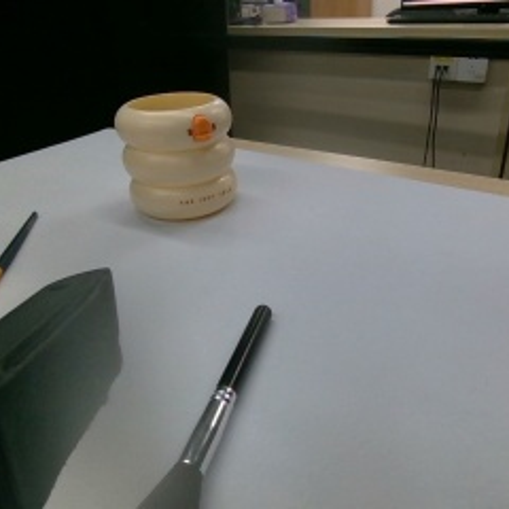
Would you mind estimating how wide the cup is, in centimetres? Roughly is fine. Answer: 10 cm or so.
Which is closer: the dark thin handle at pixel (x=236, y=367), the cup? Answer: The dark thin handle is in front.
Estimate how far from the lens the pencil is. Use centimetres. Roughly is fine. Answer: Roughly 36 cm.
